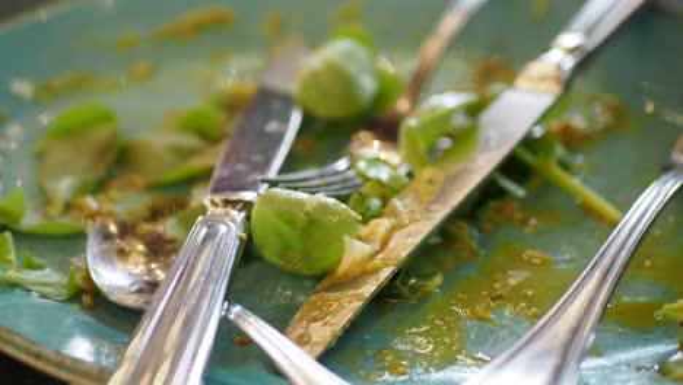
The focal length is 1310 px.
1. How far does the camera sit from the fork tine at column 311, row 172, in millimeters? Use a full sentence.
The distance between the lens and the fork tine at column 311, row 172 is 362 millimeters.
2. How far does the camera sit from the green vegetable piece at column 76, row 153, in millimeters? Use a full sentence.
The distance between the lens and the green vegetable piece at column 76, row 153 is 386 millimeters.
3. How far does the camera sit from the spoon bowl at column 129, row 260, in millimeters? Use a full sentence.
The distance between the lens and the spoon bowl at column 129, row 260 is 336 millimeters.
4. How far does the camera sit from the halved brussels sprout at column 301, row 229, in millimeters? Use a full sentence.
The distance between the lens and the halved brussels sprout at column 301, row 229 is 325 millimeters.
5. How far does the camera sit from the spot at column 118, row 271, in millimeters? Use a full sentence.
The distance between the lens and the spot at column 118, row 271 is 331 millimeters.
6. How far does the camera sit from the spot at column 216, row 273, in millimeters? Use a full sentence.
The distance between the lens and the spot at column 216, row 273 is 306 millimeters.
